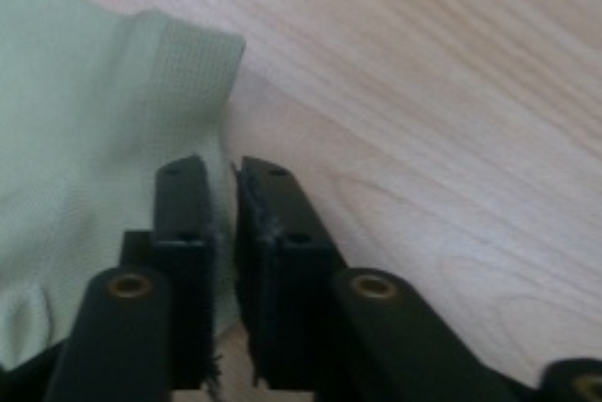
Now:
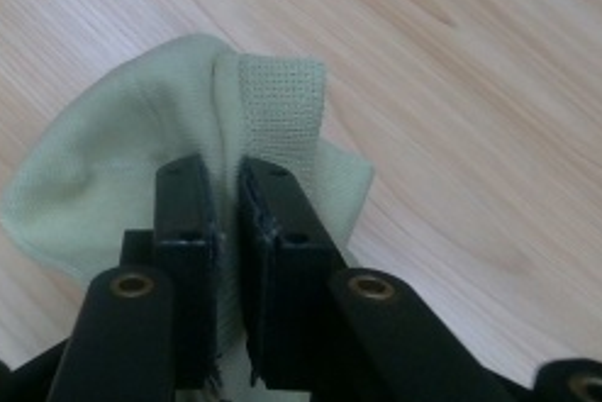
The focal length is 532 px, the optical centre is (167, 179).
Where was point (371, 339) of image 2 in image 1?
on the gripper
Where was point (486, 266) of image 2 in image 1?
out of view
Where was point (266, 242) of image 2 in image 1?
on the gripper
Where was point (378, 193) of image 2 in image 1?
out of view
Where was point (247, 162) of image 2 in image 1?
moved
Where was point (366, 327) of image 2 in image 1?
on the gripper
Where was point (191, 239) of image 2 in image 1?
on the gripper
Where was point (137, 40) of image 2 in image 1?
out of view
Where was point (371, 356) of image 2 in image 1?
on the gripper
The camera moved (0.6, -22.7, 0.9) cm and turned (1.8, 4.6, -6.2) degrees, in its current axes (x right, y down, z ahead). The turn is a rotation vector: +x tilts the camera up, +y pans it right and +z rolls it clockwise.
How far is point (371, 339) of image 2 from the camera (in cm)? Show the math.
Same point in image 1: it moves with the camera, so can't triangulate
Depth ≈ 6.2 cm
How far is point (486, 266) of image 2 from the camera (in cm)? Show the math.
Same point in image 1: out of view, so can't triangulate
Depth ≈ 18.4 cm
